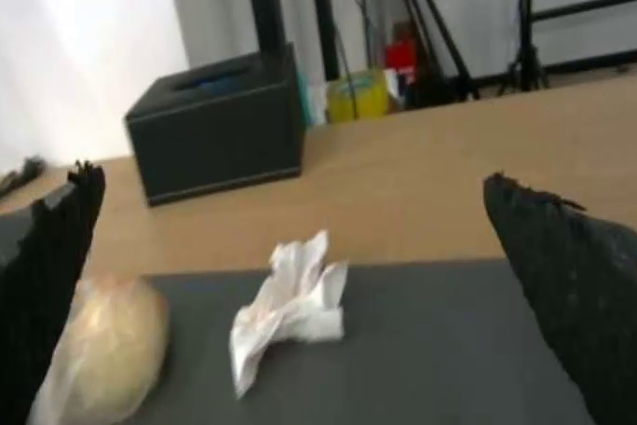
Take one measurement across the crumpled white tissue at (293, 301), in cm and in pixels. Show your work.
Real size ≈ 9.8 cm
Opposite edges: (229, 339), (347, 269)
Size in the image = sqrt((347 - 229)^2 + (339 - 269)^2) = 137 px
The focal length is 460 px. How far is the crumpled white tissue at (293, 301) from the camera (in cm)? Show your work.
Distance from the camera = focal length * real size / size in the image = 460 * 9.8 / 137 = 32.9 cm
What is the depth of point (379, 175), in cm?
49.0
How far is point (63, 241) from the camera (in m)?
0.101
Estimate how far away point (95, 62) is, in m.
0.722
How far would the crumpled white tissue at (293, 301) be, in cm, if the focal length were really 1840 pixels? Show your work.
Distance from the camera = focal length * real size / size in the image = 1840 * 9.8 / 137 = 131.6 cm
